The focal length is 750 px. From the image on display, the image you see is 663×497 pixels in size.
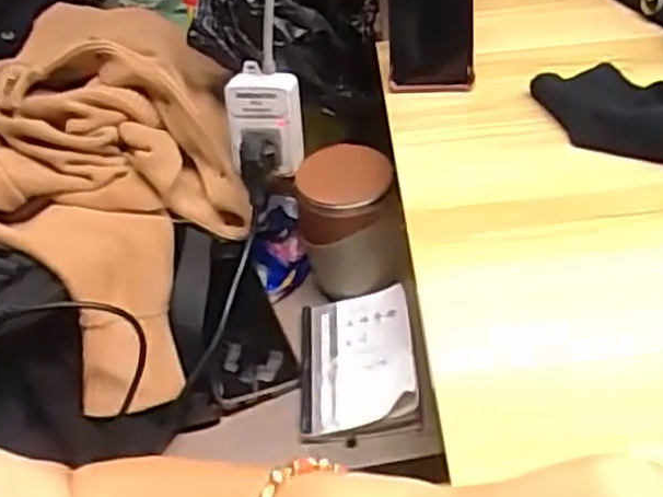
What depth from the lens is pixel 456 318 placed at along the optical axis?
0.486m

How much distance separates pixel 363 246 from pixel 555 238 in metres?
0.192

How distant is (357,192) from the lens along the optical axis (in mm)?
647

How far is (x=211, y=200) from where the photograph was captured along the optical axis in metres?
0.694

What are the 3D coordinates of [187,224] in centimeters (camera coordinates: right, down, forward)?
(-12.6, -2.2, 68.1)

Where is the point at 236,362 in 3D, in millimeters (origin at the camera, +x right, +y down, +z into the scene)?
(-101, 122, 850)

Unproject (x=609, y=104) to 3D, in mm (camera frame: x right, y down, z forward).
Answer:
(236, -122, 614)

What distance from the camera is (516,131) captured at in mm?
624

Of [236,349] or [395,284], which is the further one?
[236,349]

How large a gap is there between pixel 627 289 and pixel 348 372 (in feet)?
0.876

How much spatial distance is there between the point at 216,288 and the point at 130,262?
166mm

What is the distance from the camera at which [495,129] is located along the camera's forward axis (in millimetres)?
628

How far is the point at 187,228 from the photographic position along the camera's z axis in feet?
2.267

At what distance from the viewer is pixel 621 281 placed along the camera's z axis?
1.601ft

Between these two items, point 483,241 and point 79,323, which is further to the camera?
point 79,323

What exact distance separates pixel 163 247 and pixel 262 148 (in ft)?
0.380

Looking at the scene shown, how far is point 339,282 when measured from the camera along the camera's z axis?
706 millimetres

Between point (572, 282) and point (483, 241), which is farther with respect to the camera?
point (483, 241)

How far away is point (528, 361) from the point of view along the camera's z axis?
0.476 metres

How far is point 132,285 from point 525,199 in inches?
12.58

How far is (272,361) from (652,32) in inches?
21.03

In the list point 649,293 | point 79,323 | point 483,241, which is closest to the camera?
point 649,293

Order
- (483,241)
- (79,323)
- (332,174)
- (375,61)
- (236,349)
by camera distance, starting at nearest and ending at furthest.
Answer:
(483,241) → (79,323) → (332,174) → (375,61) → (236,349)
